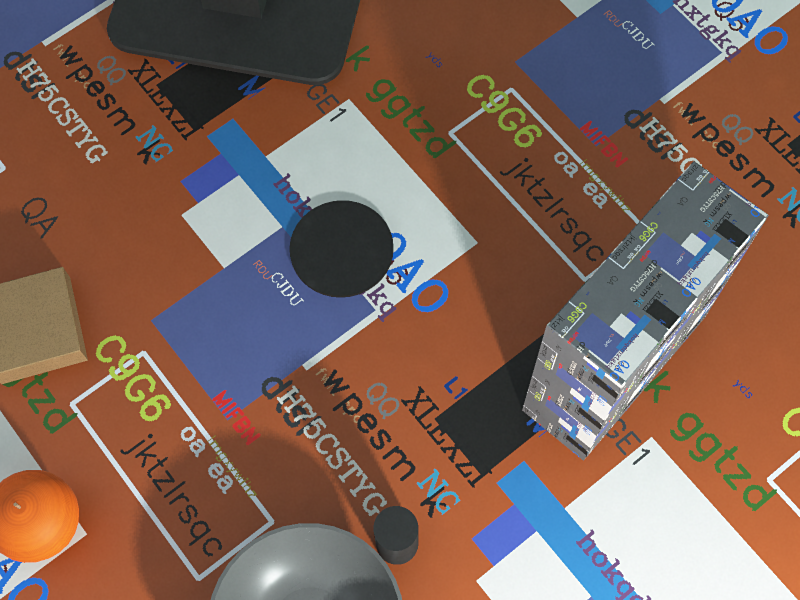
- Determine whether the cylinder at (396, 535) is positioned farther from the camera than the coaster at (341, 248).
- No
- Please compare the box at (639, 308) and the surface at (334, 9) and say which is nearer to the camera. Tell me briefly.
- The box at (639, 308) is in front.
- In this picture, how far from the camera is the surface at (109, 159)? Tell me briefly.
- Roughly 42.9 in from the viewpoint.
